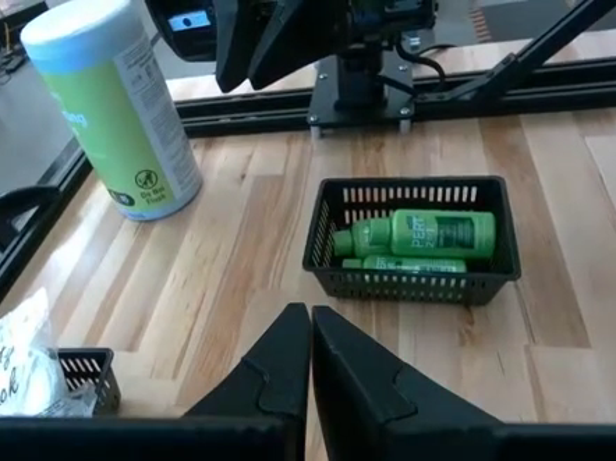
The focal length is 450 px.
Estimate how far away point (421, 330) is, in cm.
35.9
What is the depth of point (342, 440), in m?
0.076
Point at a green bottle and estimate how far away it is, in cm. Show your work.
Position in the image: (431, 234)
Edges: (370, 231), (494, 236)
Apparent size = sqrt((494 - 370)^2 + (236 - 231)^2) = 124 px
True size ≈ 9.9 cm
Depth = focal length * true size / apparent size = 450 * 9.9 / 124 = 35.9 cm
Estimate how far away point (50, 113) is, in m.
3.031
